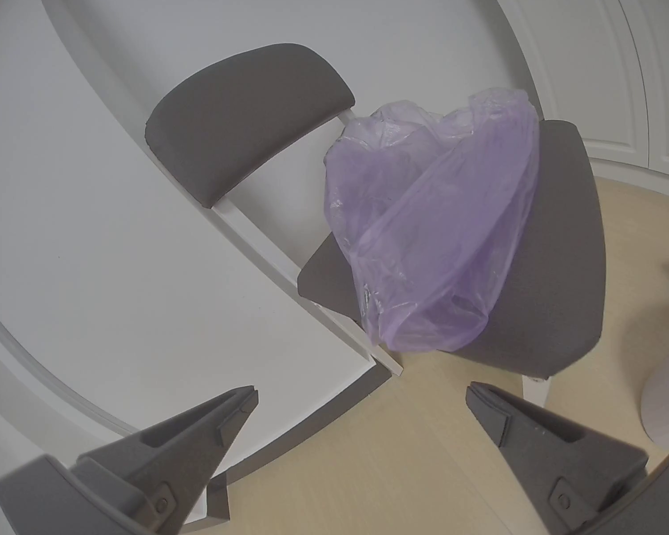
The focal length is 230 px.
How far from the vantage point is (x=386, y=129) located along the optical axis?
271 mm

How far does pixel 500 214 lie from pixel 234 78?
0.435 m

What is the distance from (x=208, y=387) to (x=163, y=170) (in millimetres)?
459

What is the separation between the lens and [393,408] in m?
0.534

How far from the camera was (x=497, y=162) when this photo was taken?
0.174m

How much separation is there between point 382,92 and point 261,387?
89.6 cm

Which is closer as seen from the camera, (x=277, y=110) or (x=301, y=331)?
(x=277, y=110)

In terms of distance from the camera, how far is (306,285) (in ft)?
1.204

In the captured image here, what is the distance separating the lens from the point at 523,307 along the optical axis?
0.118 meters

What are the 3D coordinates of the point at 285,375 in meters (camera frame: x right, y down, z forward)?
(-0.120, 0.255, 0.511)

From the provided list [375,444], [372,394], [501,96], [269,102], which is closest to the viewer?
[501,96]

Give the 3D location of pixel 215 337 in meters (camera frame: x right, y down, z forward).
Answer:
(-0.245, 0.140, 0.433)

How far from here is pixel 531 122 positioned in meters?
0.189

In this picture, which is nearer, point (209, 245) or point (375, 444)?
point (209, 245)

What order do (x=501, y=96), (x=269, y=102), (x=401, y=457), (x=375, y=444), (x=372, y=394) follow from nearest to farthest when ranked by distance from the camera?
(x=501, y=96) < (x=269, y=102) < (x=401, y=457) < (x=375, y=444) < (x=372, y=394)

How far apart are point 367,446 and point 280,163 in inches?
31.19

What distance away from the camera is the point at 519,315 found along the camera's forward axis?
116mm

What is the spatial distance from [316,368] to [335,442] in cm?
26.4

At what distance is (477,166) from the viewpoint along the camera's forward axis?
179 mm

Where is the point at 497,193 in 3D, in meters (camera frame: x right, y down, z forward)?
(0.129, -0.061, 0.153)

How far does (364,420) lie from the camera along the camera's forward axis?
1.833 feet

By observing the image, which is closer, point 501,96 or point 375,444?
point 501,96

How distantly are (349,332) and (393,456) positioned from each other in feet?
1.103
